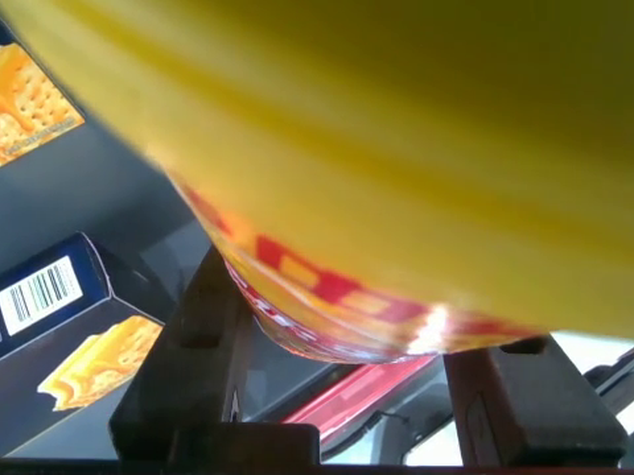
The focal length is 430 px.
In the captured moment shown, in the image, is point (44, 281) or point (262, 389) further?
point (262, 389)

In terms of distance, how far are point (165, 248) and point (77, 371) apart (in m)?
0.116

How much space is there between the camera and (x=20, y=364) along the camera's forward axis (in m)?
0.170

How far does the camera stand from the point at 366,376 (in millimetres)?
274

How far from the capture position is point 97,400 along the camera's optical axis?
0.812 ft

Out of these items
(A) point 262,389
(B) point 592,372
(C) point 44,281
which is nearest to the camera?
(C) point 44,281

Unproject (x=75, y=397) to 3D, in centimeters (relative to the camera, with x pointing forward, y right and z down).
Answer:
(22.6, -13.0, 8.7)

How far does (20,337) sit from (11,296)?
0.018 m

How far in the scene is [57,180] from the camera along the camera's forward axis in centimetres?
30.7

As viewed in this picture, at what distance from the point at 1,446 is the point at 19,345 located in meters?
0.105

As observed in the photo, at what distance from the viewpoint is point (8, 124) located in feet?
0.942

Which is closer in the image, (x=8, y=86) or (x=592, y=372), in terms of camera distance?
(x=8, y=86)

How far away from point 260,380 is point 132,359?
0.074m

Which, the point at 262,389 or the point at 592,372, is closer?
the point at 262,389

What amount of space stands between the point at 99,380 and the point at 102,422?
0.173 feet

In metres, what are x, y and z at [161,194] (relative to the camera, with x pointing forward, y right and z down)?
(0.311, -0.113, -0.031)

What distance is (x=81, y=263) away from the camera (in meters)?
0.175

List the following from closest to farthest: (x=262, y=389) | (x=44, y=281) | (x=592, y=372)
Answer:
1. (x=44, y=281)
2. (x=262, y=389)
3. (x=592, y=372)

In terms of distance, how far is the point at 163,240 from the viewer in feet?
0.992

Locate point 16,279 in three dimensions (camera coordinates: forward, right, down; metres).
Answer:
(0.172, -0.124, 0.017)

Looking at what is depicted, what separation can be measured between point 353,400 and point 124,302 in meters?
0.166

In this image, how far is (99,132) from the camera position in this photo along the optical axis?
31.3cm

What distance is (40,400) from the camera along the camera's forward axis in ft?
0.669
